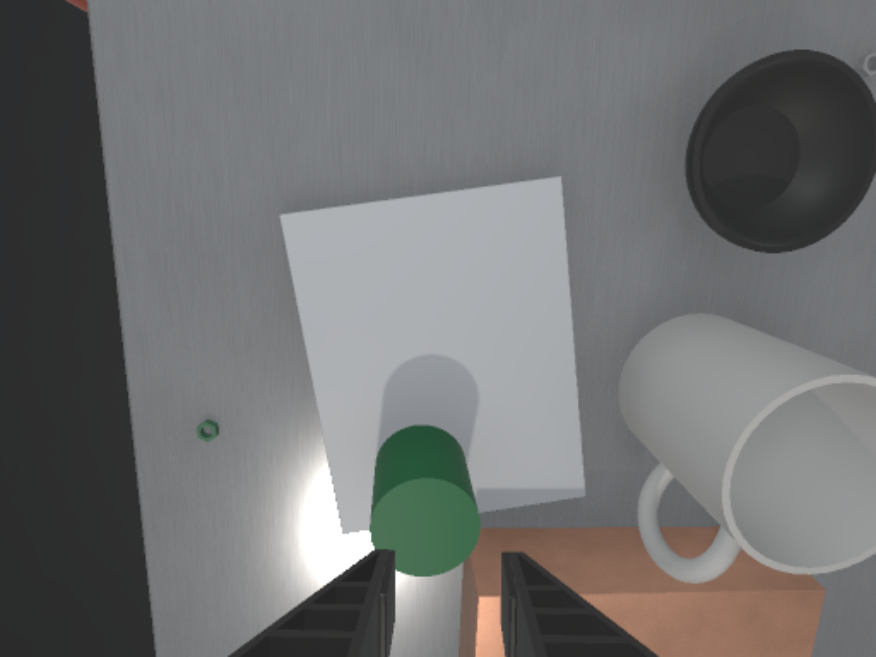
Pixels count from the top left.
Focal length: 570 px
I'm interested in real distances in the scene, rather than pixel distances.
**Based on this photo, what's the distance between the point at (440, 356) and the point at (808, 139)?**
Approx. 8.3 inches.

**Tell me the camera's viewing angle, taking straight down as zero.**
Approx. 14°.

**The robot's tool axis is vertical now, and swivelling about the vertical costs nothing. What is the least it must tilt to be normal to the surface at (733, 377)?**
Approx. 90°.

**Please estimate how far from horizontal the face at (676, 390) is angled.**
Approx. 90°.

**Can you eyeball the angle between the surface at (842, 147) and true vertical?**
Approx. 31°.

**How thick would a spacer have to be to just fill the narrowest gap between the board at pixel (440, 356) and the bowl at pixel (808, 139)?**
Approx. 2.2 inches.

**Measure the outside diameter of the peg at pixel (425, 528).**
Approx. 1.9 inches.

